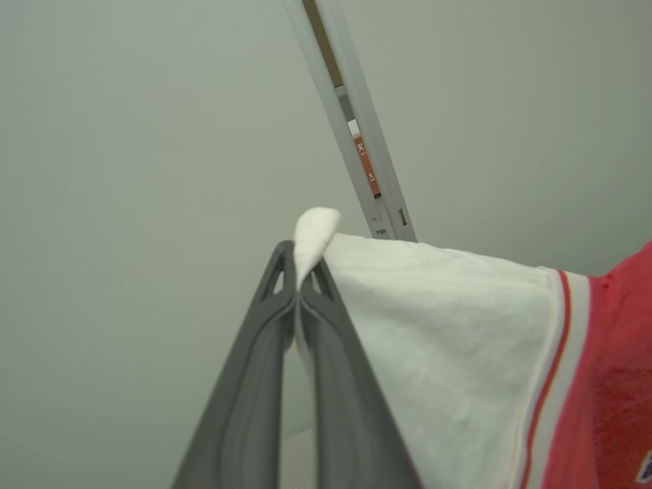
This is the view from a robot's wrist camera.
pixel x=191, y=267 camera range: 0.62 metres
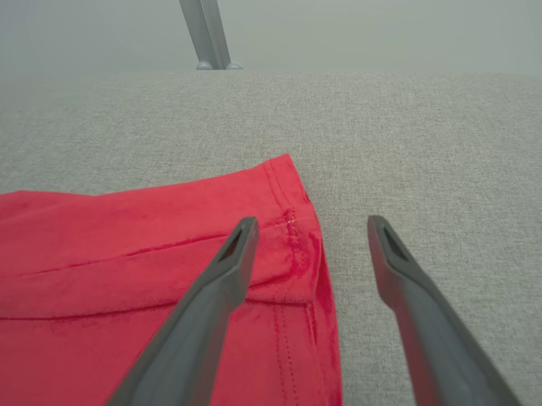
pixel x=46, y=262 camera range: 0.15 metres
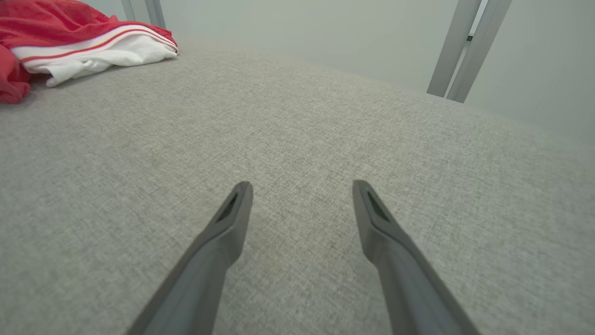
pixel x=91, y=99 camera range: 0.21 metres
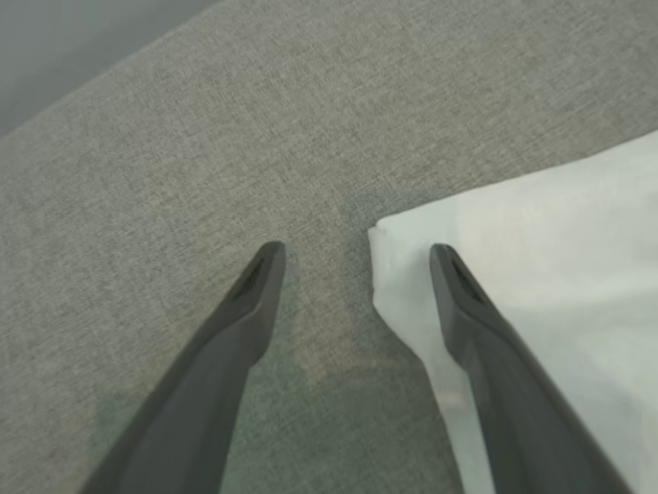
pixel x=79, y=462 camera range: 0.11 metres
